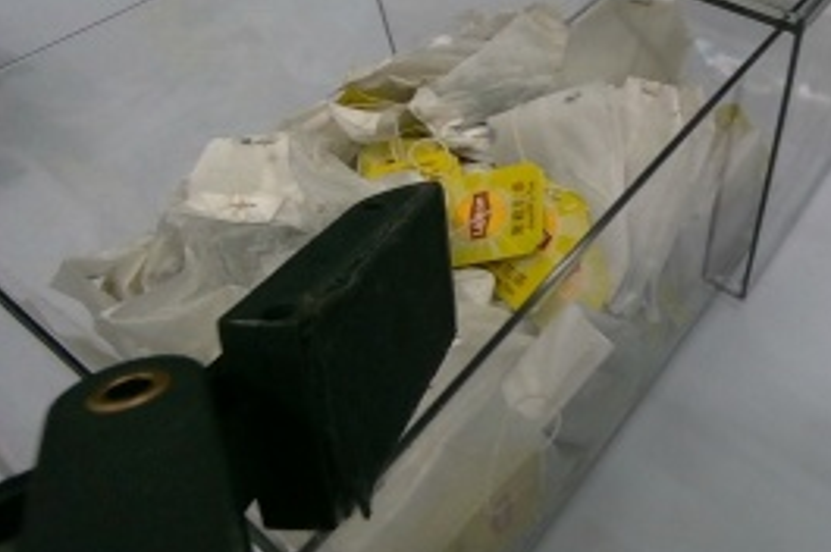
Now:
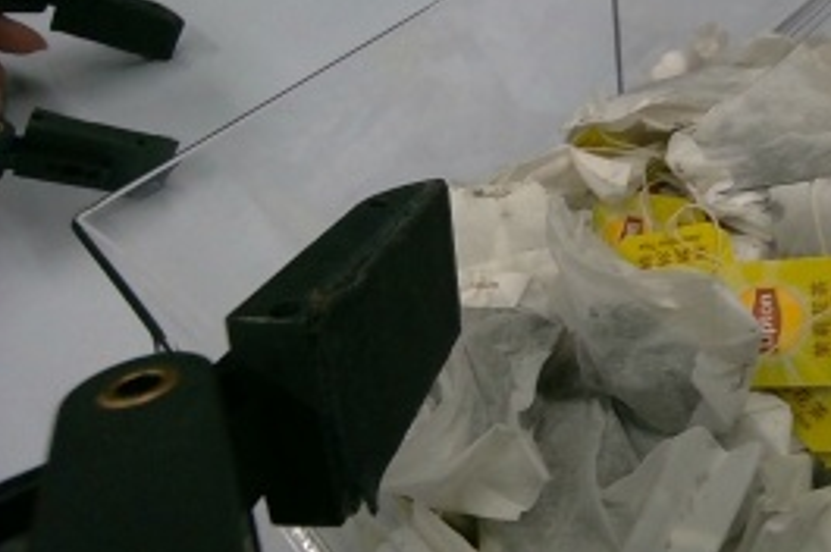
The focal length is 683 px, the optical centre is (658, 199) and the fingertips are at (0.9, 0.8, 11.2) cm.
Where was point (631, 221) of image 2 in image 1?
[385, 158]
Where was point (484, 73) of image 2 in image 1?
[263, 55]
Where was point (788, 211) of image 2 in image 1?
[499, 134]
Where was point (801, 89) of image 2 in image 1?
[522, 47]
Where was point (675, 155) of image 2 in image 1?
[416, 102]
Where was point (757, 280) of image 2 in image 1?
[474, 187]
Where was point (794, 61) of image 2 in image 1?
[515, 25]
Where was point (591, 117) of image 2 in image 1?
[348, 79]
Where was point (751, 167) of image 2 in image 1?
[475, 106]
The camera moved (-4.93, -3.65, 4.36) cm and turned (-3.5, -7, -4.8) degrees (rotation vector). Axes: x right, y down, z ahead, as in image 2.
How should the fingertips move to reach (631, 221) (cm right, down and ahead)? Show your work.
Match in image 1: (385, 158)
Lens distortion: small
Corrected for the turn = (385, 158) rotated by (3.5, 7, 4.8) degrees = (482, 100)
Parallax in x = 482 - 631 = -149 px
Pixels from centre = 482 - 658 = -176 px
Depth = (focal length * move right - pixels from centre * move ahead) / parallax = (683 * (-4.93) - (-176) * 4.36) / (-149) = (-3367.19 - (-767.36)) / (-149) = -2599.83 / (-149) = 17.4 cm
Right of the camera = (x - centre x) * depth / focal length = (631 - 658) * 17.4 / 683 = -0.7 cm
Down from the camera = (y - centre y) * depth / focal length = (221 - 199) * 17.4 / 683 = 0.6 cm
Offset = (right, down, depth) - fingertips = (-0.7, 0.6, 17.4) - (0.9, 0.8, 11.2) = (-1.6, -0.2, 6.2) cm
Between the fingers? no
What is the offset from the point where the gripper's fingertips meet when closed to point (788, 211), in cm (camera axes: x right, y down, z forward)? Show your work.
Match in image 1: (499, 134)
Lens distortion: small
Corrected for the turn = (499, 134) rotated by (3.5, 7, 4.8) degrees = (592, 84)
Parallax in x = 592 - 788 = -196 px
Pixels from centre = 592 - 658 = -66 px
Depth = (focal length * move right - pixels from centre * move ahead) / parallax = (683 * (-4.93) - (-66) * 4.36) / (-196) = (-3367.19 - (-287.76)) / (-196) = -3079.43 / (-196) = 15.7 cm
Right of the camera = (x - centre x) * depth / focal length = (788 - 658) * 15.7 / 683 = 3.0 cm
Down from the camera = (y - centre y) * depth / focal length = (211 - 199) * 15.7 / 683 = 0.3 cm
Offset = (right, down, depth) - fingertips = (3.0, 0.3, 15.7) - (0.9, 0.8, 11.2) = (2.1, -0.5, 4.5) cm
Between the fingers? no
